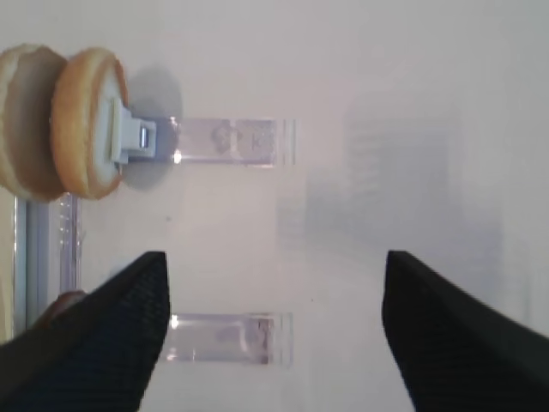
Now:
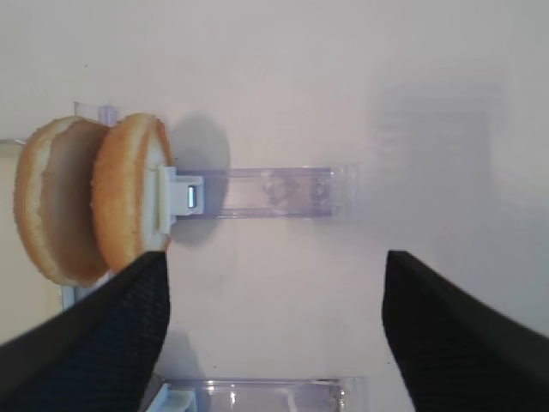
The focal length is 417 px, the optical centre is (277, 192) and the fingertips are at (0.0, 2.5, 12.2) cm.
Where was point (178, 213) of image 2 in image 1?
[130, 144]
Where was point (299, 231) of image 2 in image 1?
[242, 181]
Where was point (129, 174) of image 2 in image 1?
[85, 91]
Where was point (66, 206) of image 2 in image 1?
[27, 120]
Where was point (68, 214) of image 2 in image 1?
[28, 129]
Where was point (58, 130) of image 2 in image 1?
[26, 51]
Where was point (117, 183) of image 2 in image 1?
[74, 97]
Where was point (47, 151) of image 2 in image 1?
[14, 65]
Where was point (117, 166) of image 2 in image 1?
[76, 83]
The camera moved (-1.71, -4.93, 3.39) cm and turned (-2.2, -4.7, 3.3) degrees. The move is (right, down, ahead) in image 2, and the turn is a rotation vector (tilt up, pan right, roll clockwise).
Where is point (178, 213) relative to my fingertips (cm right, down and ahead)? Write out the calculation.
In image 1: (130, 144)
Lens distortion: small
Without the rotation = (130, 144) rotated by (2.2, 4.7, -3.3) degrees = (164, 137)
Shift in y = 137 − 213 = -76 px
Pixels from centre = 137 − 192 = -55 px
Depth = (focal length × move down − pixels from centre × move ahead) / shift = (417 × (-4.93) − (-55) × 3.39) / (-76) = (-2055.81 − (-186.45)) / (-76) = -1869.36 / (-76) = 24.6 cm
Right of the camera = (x − centre x) × depth / focal length = (178 − 277) × 24.6 / 417 = -5.8 cm
Down from the camera = (y − centre y) × depth / focal length = (213 − 192) × 24.6 / 417 = 1.2 cm
From the fingertips = (right, down, depth) − fingertips = (-5.8, 1.2, 24.6) − (0.0, 2.5, 12.2) = (-5.8, -1.3, 12.4) cm
Between the fingers? no
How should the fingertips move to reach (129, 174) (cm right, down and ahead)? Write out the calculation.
In image 1: (85, 91)
Lens distortion: small
Without the rotation = (85, 91) rotated by (2.2, 4.7, -3.3) degrees = (118, 88)
Shift in y = 88 − 174 = -86 px
Pixels from centre = 88 − 192 = -104 px
Depth = (focal length × move down − pixels from centre × move ahead) / shift = (417 × (-4.93) − (-104) × 3.39) / (-86) = (-2055.81 − (-352.56)) / (-86) = -1703.25 / (-86) = 19.8 cm
Right of the camera = (x − centre x) × depth / focal length = (129 − 277) × 19.8 / 417 = -7.0 cm
Down from the camera = (y − centre y) × depth / focal length = (174 − 192) × 19.8 / 417 = -0.9 cm
From the fingertips = (right, down, depth) − fingertips = (-7.0, -0.9, 19.8) − (0.0, 2.5, 12.2) = (-7.0, -3.4, 7.6) cm
Between the fingers? no
